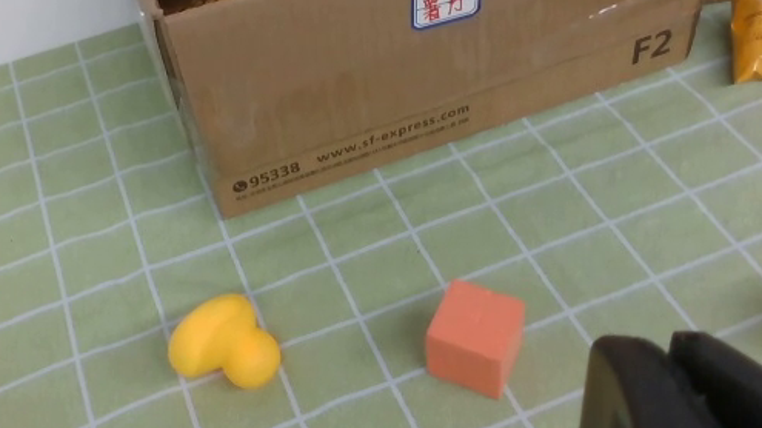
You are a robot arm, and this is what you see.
| breadth of the orange block at 476,328 (centimetres) | 4.2 |
| the orange bag at 761,20 camera depth (centimetres) | 57.8 |
| straight-line distance the orange block at 476,328 to the orange bag at 761,20 (centimetres) | 29.5 |
